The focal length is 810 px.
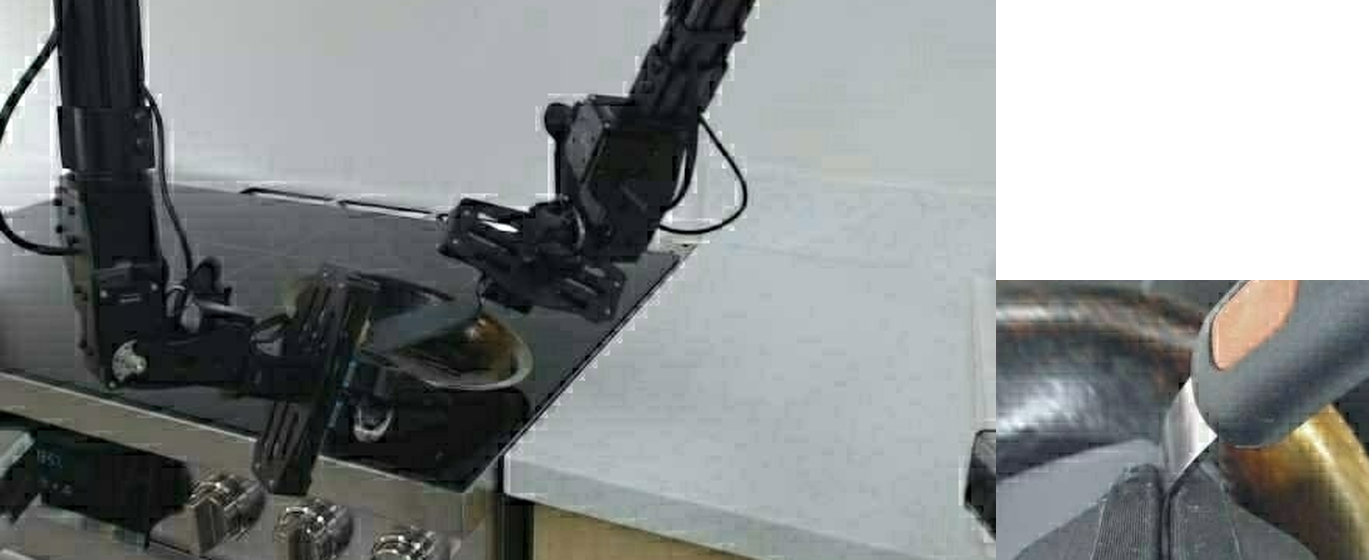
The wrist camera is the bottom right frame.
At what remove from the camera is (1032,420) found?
218 millimetres

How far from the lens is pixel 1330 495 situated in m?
0.145

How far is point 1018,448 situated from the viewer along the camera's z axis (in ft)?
0.703

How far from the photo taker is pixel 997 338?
210 mm

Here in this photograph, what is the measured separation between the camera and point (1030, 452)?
214 mm

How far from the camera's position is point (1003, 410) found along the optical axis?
0.215 metres

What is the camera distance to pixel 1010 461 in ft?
0.707

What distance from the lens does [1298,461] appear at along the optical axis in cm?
15.4

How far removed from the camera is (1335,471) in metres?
0.145
